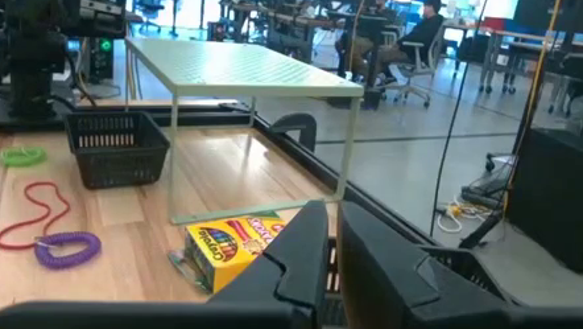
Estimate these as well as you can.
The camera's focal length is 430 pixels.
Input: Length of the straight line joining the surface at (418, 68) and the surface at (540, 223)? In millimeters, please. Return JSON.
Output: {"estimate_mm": 2477}
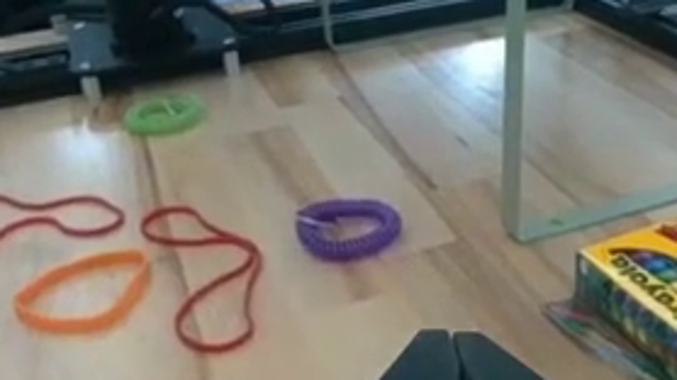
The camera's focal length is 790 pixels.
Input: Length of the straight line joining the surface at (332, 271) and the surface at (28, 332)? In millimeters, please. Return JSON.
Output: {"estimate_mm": 141}
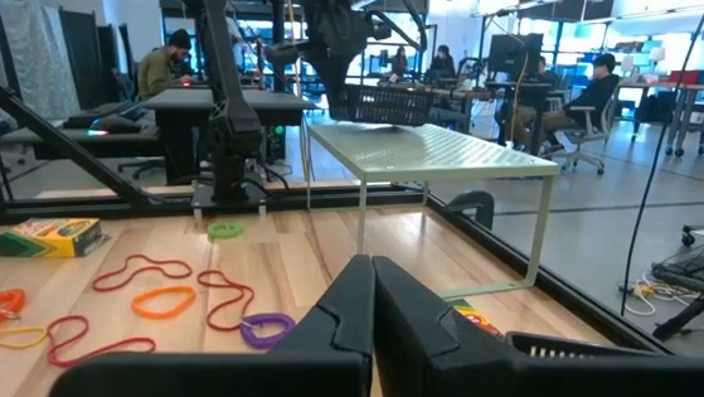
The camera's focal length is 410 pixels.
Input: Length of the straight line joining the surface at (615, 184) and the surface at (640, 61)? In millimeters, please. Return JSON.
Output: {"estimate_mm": 1408}
